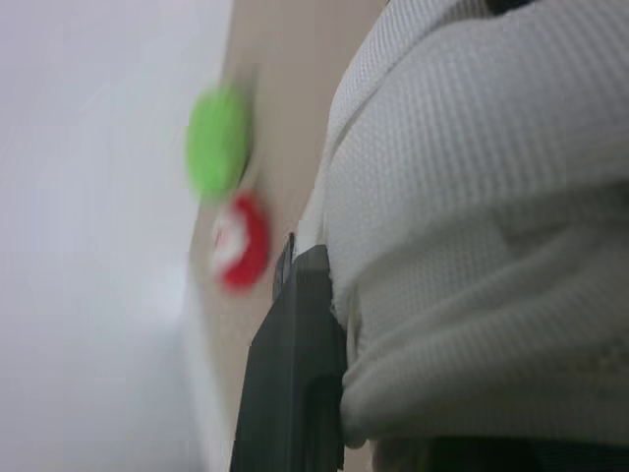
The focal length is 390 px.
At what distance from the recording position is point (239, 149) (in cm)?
33.5

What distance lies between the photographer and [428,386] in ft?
0.197

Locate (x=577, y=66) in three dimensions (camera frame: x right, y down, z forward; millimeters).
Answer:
(43, -28, 64)

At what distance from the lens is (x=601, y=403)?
2.36 inches

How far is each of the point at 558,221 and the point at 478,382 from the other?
1.14 inches

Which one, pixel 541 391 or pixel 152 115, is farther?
pixel 152 115

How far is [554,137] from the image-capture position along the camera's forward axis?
0.064m

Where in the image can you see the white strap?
(472, 198)

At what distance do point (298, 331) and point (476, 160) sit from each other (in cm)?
4.1

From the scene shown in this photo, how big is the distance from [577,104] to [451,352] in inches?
1.78

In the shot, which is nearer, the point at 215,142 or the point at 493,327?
the point at 493,327

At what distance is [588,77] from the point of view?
0.063m

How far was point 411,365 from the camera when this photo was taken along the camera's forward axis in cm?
6.1

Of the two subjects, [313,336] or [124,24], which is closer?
[313,336]

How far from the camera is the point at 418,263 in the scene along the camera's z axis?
0.062 m

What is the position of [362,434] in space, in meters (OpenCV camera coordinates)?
(0.007, 0.032, 0.061)

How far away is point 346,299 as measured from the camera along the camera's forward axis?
6.4 centimetres

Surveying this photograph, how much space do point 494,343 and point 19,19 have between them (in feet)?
1.497
